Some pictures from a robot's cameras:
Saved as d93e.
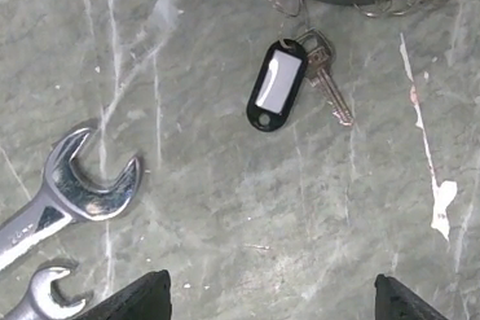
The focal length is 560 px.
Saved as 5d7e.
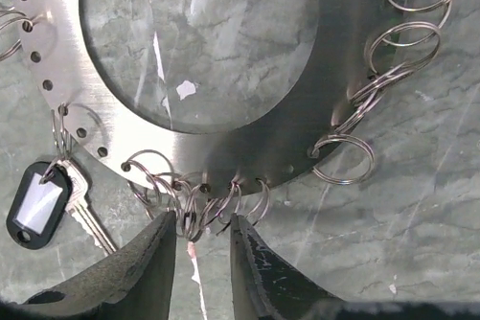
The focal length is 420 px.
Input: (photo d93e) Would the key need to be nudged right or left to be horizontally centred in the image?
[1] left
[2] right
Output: 1
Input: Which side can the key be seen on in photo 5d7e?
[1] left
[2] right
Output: 1
